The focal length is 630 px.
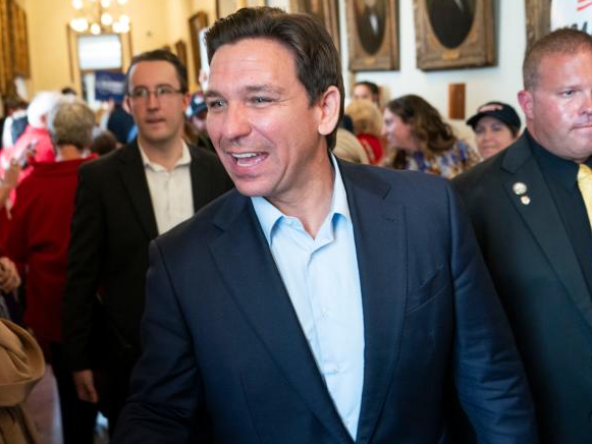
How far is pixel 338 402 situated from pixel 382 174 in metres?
0.58

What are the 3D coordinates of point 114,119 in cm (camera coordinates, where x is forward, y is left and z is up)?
(870, 253, 142)

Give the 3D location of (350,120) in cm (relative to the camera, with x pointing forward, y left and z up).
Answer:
(540, -44, 84)

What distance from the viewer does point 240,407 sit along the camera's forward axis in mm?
1426

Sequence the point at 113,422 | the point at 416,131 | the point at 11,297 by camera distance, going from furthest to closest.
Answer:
the point at 416,131 → the point at 11,297 → the point at 113,422

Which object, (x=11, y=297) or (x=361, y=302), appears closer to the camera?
(x=361, y=302)

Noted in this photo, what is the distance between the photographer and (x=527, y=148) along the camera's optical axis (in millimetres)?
2319

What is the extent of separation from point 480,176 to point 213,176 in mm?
1118

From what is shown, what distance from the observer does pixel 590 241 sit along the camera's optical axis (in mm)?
2230

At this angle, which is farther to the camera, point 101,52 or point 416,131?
point 101,52

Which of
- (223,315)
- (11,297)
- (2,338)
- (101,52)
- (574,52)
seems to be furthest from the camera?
(101,52)

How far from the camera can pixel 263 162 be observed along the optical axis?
143 centimetres

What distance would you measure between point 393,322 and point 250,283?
336 millimetres

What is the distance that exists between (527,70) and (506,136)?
155 cm

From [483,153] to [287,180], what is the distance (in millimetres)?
2777

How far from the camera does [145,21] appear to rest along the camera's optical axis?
20.9 meters

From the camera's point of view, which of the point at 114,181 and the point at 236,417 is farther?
the point at 114,181

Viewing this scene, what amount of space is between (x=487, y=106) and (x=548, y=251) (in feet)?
6.46

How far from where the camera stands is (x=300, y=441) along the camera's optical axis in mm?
1422

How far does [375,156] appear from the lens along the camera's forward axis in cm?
517

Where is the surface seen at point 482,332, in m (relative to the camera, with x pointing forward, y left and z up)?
(1.56, -0.45, -0.27)

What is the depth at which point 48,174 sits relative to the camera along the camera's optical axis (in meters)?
3.32

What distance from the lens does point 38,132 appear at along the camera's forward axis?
5375 millimetres
